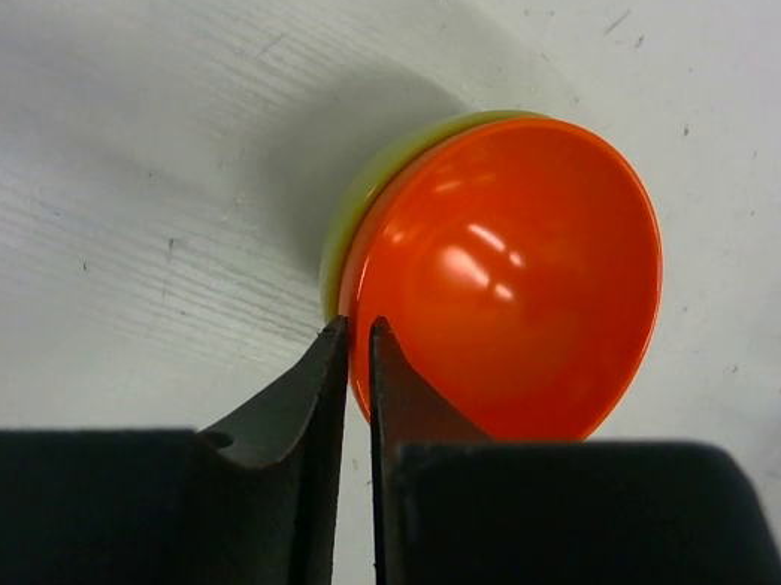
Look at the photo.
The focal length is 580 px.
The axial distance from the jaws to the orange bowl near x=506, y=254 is 2.3 in.
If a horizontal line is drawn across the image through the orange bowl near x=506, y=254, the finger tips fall below it.
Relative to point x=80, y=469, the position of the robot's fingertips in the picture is higher.
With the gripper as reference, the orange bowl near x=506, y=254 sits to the right.
